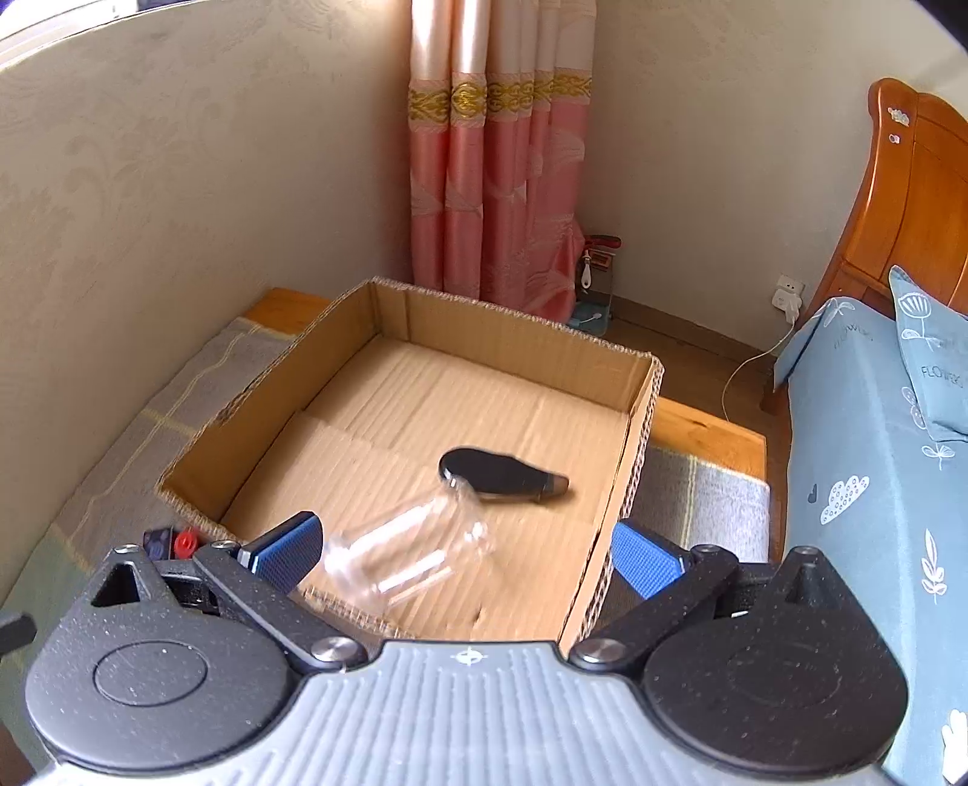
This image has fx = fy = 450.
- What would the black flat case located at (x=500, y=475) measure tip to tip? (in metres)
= 0.087
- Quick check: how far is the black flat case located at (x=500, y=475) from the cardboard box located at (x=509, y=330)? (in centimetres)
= 12.0
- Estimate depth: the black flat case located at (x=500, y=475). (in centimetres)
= 29.4
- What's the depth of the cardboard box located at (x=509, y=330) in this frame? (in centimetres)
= 34.9
